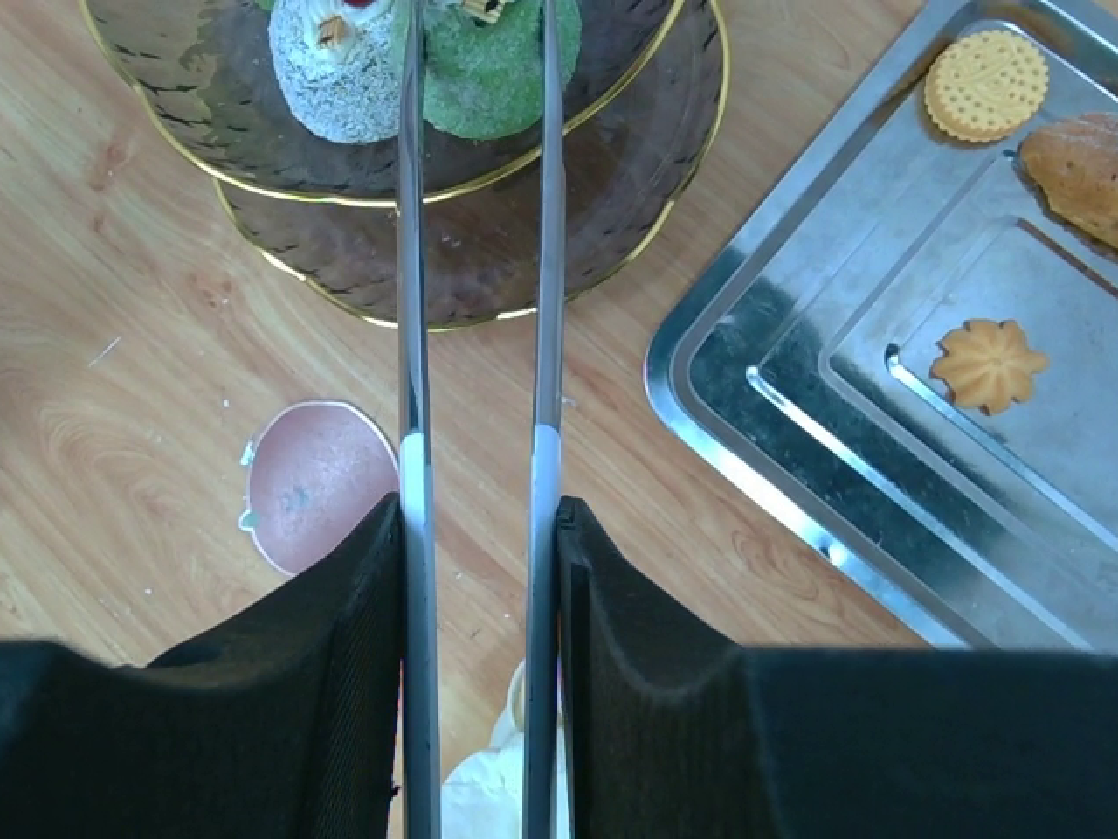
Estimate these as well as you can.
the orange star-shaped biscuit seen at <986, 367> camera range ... 33.0cm
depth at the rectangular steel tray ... 33.6cm
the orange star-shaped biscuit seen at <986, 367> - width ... 4.1cm
